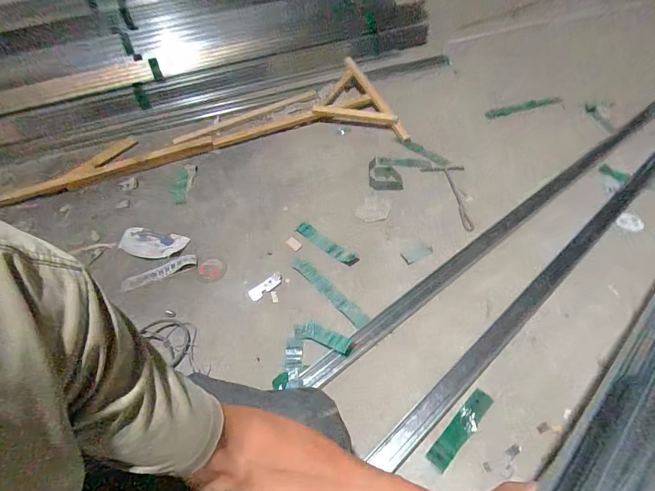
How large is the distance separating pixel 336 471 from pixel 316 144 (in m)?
1.199

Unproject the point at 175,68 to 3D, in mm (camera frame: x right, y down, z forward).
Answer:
(-693, -807, 1519)

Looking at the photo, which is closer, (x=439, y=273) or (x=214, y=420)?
(x=214, y=420)

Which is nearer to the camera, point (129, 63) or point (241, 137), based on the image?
point (241, 137)

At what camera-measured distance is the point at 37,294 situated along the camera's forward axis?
17.6 cm

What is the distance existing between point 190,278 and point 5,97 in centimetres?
114.9

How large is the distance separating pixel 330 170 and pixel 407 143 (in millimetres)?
319

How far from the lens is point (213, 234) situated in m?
1.043

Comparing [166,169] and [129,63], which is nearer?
[166,169]

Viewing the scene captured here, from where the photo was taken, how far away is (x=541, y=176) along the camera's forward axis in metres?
1.356

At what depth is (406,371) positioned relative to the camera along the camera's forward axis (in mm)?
747

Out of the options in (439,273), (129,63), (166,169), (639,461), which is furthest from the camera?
(129,63)

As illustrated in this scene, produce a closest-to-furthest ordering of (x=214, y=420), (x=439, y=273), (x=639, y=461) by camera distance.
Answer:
1. (x=214, y=420)
2. (x=639, y=461)
3. (x=439, y=273)

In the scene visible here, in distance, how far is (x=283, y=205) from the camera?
115.5 cm

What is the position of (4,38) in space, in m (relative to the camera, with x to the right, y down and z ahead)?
(-1.309, -0.838, 1.350)

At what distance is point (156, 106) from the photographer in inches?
59.32

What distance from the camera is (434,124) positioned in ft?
5.104

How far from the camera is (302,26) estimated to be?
1.674m

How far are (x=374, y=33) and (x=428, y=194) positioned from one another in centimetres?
105.3

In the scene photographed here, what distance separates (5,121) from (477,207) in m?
1.811

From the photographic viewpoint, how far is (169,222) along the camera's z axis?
1.086m

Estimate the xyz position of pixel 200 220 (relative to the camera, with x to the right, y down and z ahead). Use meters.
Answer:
(-0.411, -0.080, 1.078)

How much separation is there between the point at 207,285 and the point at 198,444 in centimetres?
70.7
